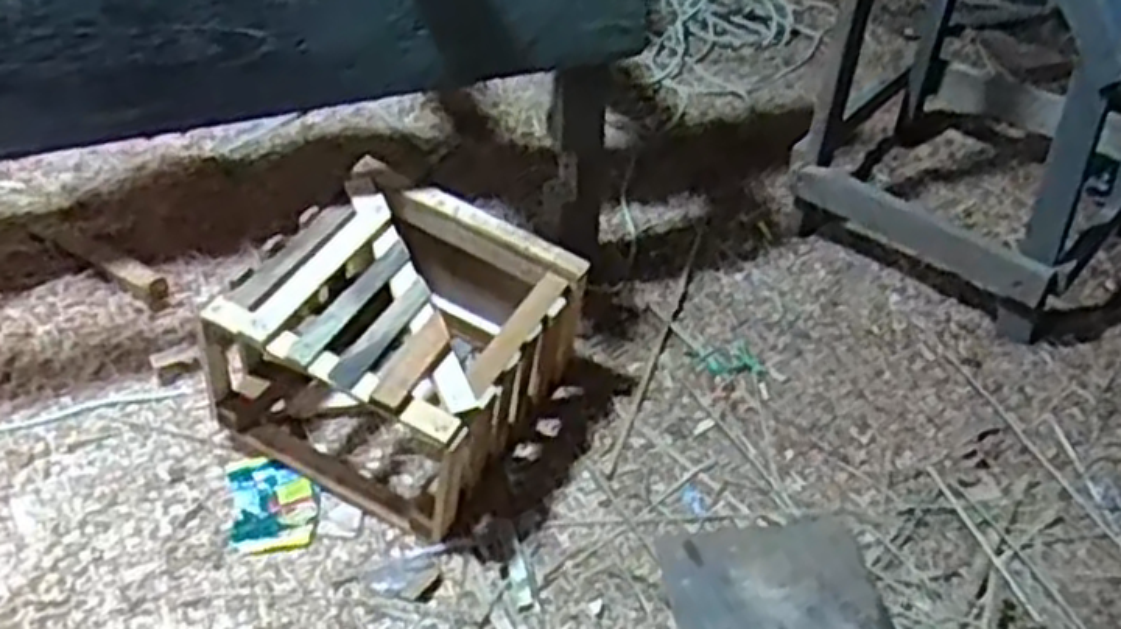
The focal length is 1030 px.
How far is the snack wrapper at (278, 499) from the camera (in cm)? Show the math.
Edge pixels: (267, 457), (267, 552)
Physical size ≈ 10.4 cm
Size in the image = 552 - 457 = 95 px
Distance from the camera = focal length × physical size / size in the image = 1030 × 10.4 / 95 = 112.8 cm
